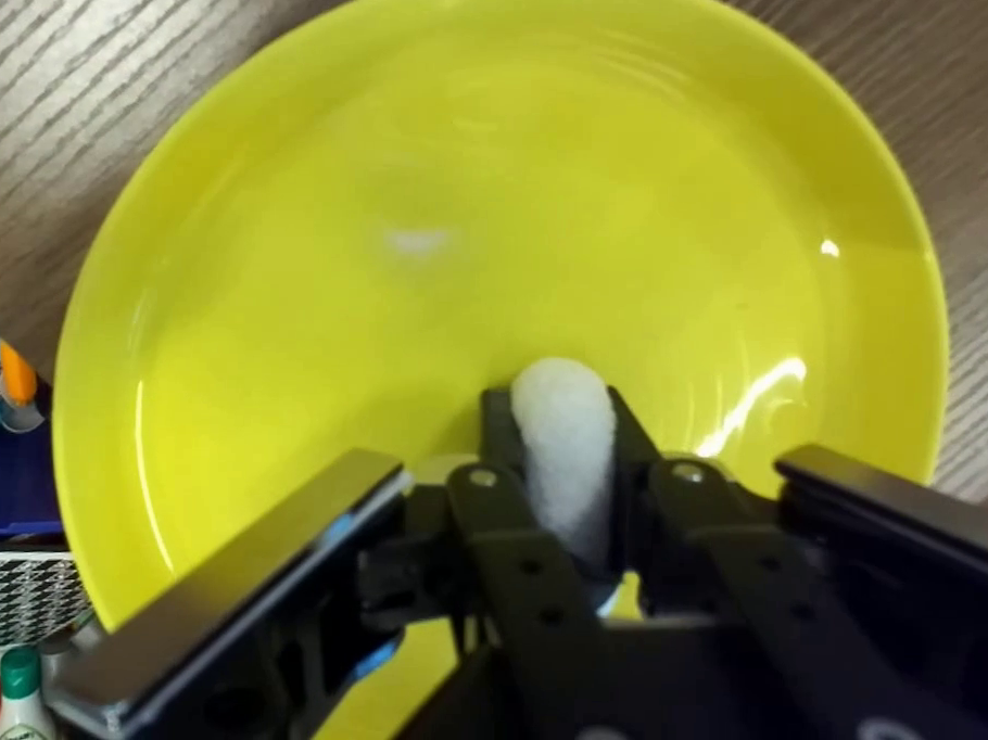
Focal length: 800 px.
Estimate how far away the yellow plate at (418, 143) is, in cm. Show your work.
True size ≈ 16.4 cm
Opposite edges: (60, 338), (910, 187)
Size in the image = sqrt((910 - 60)^2 + (338 - 187)^2) = 863 px
Depth = focal length * true size / size in the image = 800 * 16.4 / 863 = 15.2 cm
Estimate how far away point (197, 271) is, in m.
0.160
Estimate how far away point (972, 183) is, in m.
0.185
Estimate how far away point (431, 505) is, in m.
0.131
